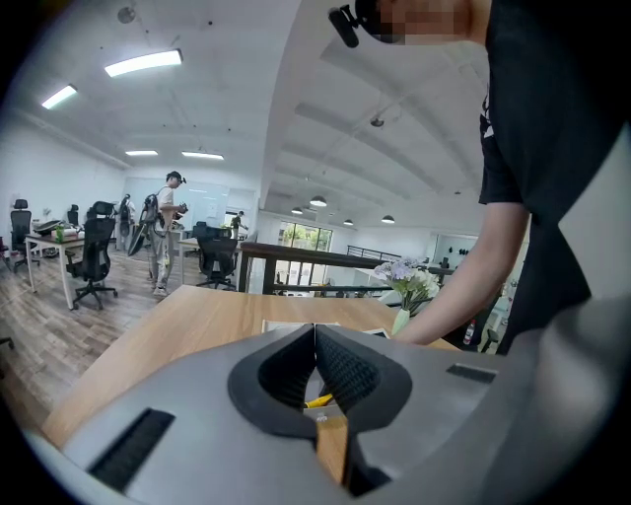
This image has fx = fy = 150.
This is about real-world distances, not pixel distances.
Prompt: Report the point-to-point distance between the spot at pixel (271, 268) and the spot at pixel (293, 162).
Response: 4.57 metres

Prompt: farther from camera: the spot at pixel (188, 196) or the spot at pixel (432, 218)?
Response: The spot at pixel (432, 218)

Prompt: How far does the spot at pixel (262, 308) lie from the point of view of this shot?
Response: 0.63 metres

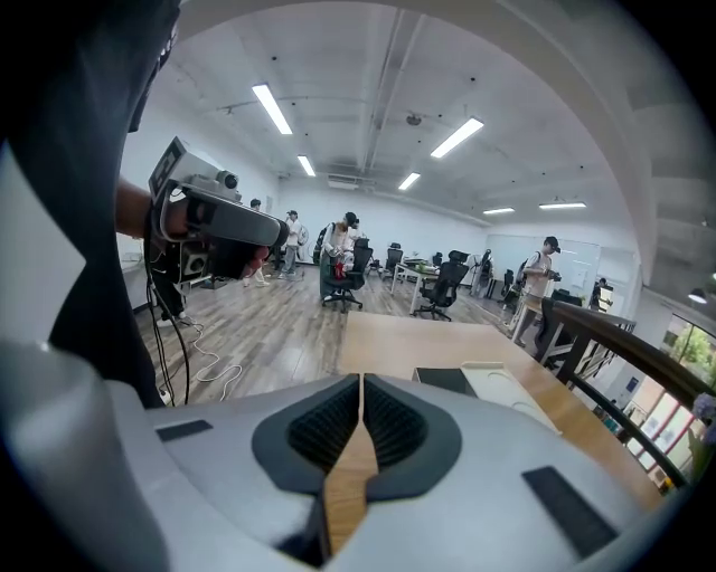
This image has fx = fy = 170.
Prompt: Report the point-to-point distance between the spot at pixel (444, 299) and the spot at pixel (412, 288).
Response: 2.22 metres

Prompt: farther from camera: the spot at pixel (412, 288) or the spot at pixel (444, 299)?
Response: The spot at pixel (412, 288)

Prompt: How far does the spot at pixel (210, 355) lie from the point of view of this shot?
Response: 1.21 metres

